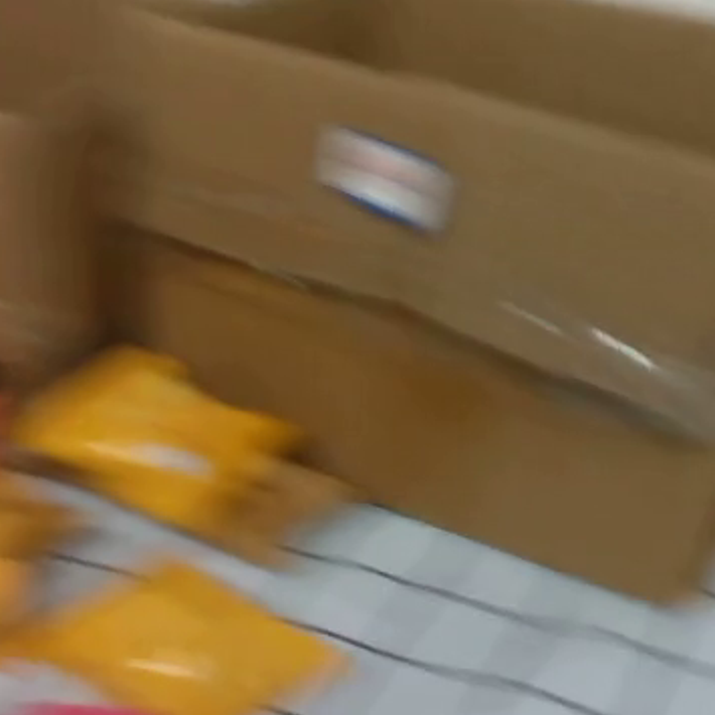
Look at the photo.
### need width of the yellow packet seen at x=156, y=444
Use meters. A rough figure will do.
0.06m

